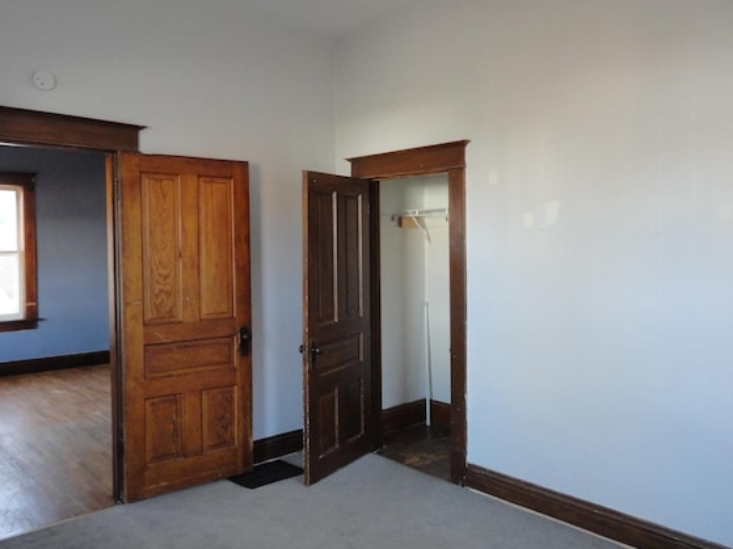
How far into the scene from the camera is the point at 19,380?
7053 millimetres

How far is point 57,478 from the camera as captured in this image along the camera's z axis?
3.86m

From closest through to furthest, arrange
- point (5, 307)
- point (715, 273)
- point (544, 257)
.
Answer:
point (715, 273) < point (544, 257) < point (5, 307)

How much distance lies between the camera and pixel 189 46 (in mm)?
3751

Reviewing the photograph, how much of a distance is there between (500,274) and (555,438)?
0.99 metres

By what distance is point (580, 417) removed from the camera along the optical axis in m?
3.20

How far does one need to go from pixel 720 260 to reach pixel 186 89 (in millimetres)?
3219

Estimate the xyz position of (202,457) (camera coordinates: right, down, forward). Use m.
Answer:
(-1.07, 1.19, 3.74)

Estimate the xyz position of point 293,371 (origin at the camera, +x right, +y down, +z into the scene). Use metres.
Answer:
(-0.57, 0.74, 4.42)

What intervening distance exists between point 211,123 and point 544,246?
2.32 m

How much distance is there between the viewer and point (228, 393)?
3.85 m

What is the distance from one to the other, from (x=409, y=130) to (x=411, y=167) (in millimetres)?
263

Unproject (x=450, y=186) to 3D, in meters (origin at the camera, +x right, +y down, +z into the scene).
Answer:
(0.55, -0.57, 3.75)

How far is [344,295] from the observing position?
4.07 metres

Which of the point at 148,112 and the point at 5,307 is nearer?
the point at 148,112

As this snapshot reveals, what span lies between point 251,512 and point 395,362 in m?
1.92

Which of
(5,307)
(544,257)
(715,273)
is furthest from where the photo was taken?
(5,307)

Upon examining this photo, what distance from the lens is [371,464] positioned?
13.5ft

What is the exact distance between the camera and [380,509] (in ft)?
11.2

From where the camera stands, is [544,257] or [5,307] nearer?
[544,257]

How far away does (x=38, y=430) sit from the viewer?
5.02 metres

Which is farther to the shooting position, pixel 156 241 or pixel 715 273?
pixel 156 241

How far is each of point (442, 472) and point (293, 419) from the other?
1197mm
